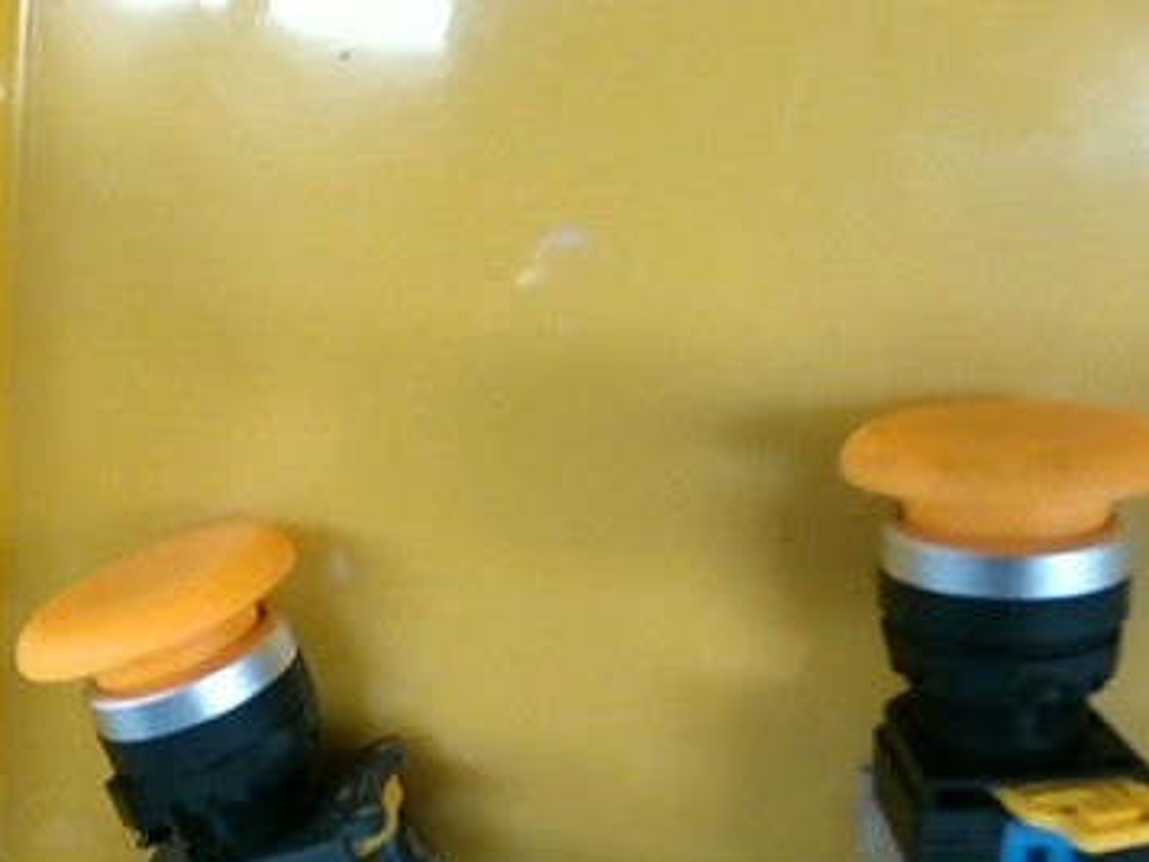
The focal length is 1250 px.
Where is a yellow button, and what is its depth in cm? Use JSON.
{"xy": [1098, 815], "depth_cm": 14.4}
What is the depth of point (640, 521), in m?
0.18
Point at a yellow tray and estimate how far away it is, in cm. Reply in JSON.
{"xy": [440, 159], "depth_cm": 16.9}
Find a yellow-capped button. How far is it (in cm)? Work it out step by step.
Position in the image: (153, 621)
Edge pixels: (36, 679), (293, 551)
Size in pixels = sqrt((293 - 36)^2 + (679 - 551)^2) = 287 px
True size: about 3.8 cm
Distance = focal length * true size / size in pixels = 1250 * 3.8 / 287 = 16.6 cm
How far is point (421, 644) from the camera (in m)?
0.19
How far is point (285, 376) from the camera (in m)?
0.18
